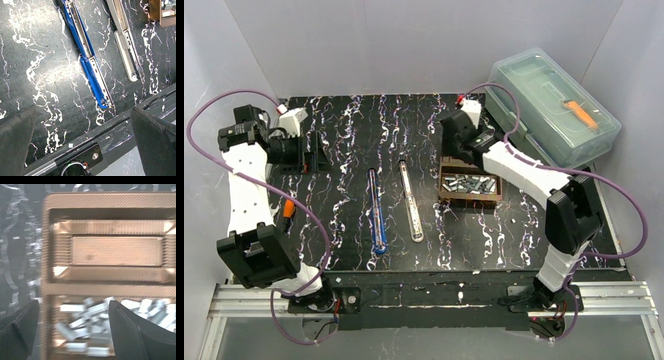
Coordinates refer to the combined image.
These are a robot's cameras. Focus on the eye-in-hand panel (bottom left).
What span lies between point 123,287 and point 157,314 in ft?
0.240

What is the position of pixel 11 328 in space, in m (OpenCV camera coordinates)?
(-0.036, 0.027, 0.084)

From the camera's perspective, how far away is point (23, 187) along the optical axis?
0.286 metres

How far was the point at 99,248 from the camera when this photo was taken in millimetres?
282

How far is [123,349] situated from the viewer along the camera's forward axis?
4.10 inches

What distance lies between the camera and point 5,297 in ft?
0.930

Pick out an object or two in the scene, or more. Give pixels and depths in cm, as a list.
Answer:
- brown tray (121,289): 24.4 cm

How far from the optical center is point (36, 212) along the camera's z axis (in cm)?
28.5

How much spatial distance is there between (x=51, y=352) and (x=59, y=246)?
0.157 m

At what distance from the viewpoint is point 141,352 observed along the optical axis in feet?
0.256

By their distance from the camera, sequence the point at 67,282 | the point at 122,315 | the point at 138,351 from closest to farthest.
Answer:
the point at 138,351, the point at 122,315, the point at 67,282

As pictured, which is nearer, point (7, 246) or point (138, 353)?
point (138, 353)

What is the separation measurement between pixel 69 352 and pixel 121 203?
22.4 cm

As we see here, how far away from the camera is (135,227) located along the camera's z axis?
28.0cm

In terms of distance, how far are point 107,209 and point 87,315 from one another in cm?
15.2

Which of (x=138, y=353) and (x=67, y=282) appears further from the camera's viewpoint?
(x=67, y=282)

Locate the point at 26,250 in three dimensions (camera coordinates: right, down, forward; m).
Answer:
(-0.095, -0.033, 0.284)

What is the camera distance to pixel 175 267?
0.925 ft
